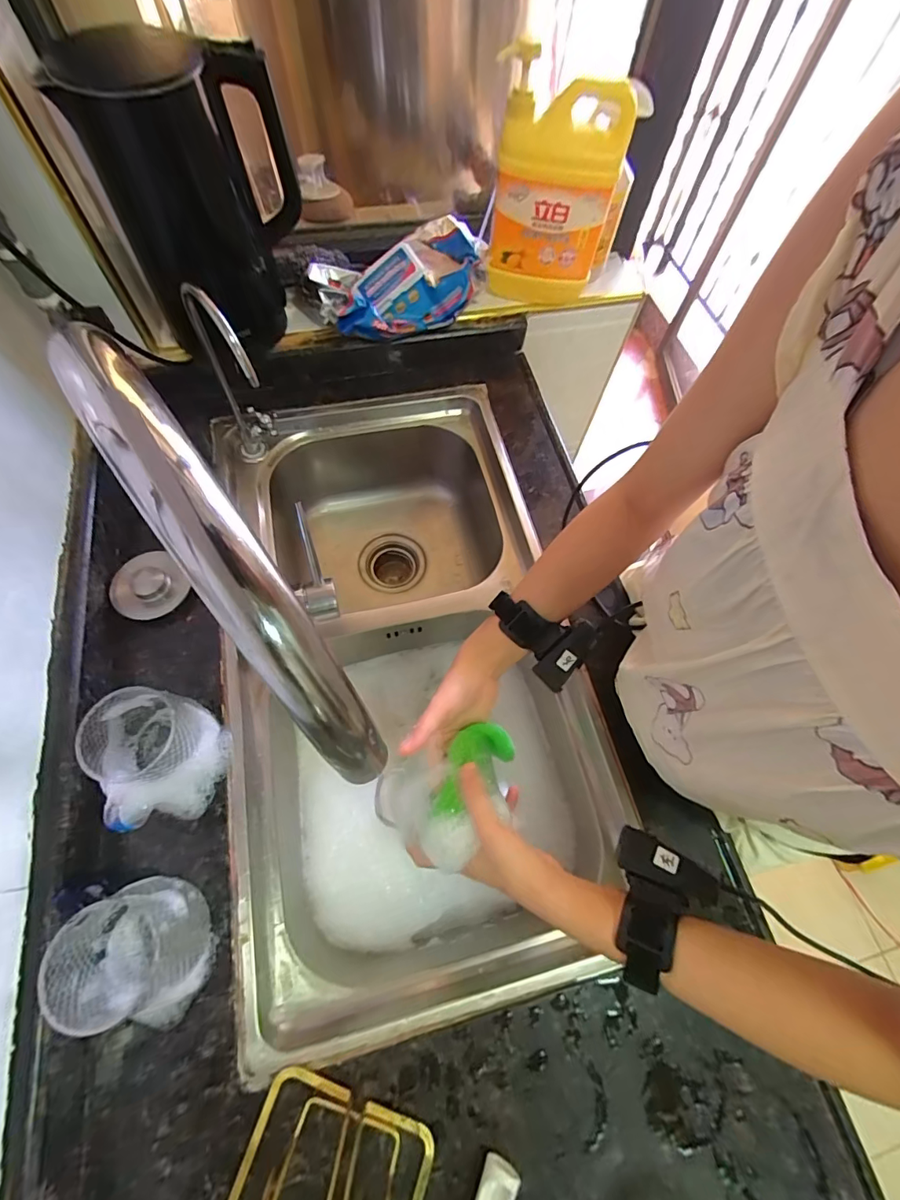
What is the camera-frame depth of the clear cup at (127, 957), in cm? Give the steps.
Opposite edges: (42, 957), (214, 957)
Actual span parallel to the image plane: about 13.7 cm
Apparent span = 214 - 42 = 172 px
Focal length: about 470 px
Distance = focal length * actual span / apparent span = 470 * 13.7 / 172 = 37.4 cm
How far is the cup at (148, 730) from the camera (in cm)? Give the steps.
Opposite edges: (77, 730), (222, 730)
Actual span parallel to the image plane: about 13.5 cm
Apparent span = 222 - 77 = 145 px
Distance = focal length * actual span / apparent span = 470 * 13.5 / 145 = 43.8 cm
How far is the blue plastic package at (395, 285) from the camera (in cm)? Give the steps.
Opposite edges: (320, 306), (484, 248)
Actual span parallel to the image plane: about 24.9 cm
Apparent span = sqrt((484 - 320)^2 + (306 - 248)^2) = 174 px
Distance = focal length * actual span / apparent span = 470 * 24.9 / 174 = 67.3 cm
